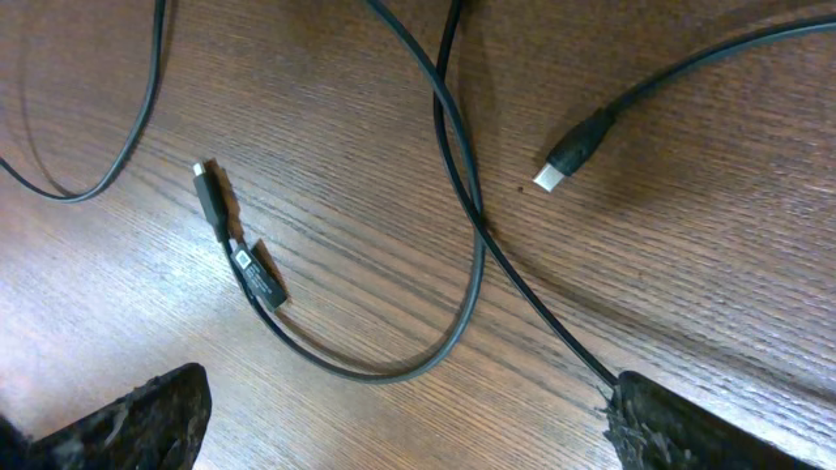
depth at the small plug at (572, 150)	5 inches.
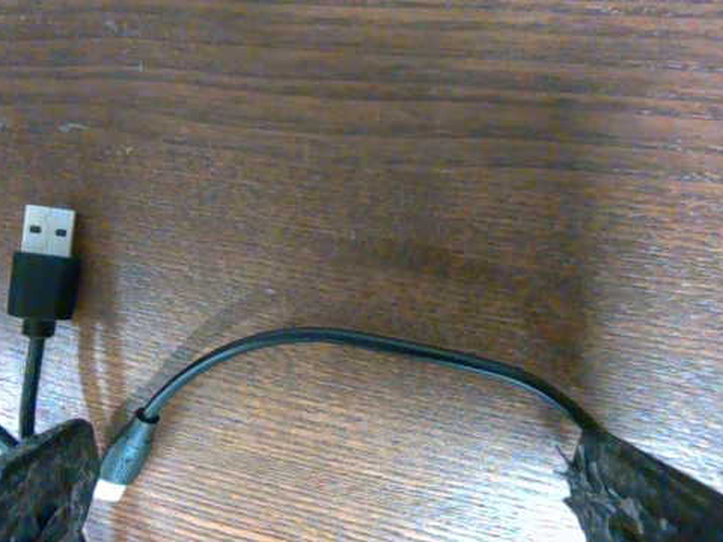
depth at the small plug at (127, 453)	5 inches.
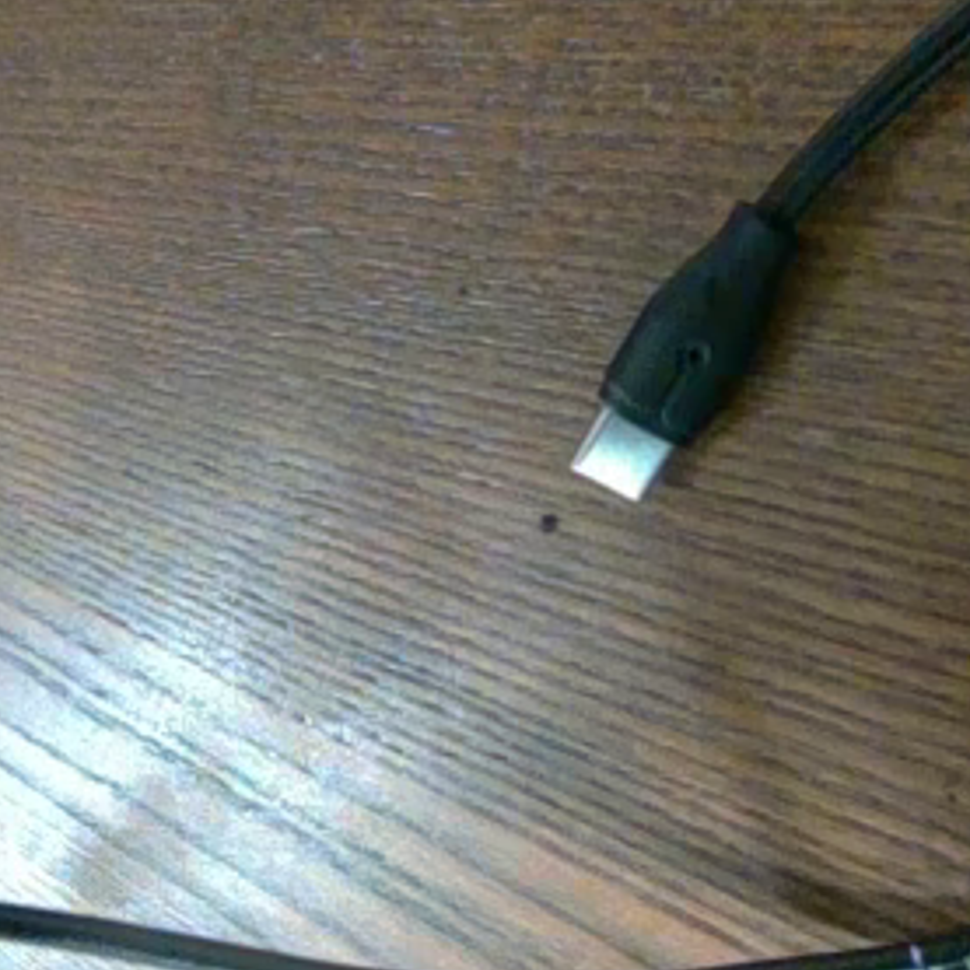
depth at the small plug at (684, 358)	4 inches.
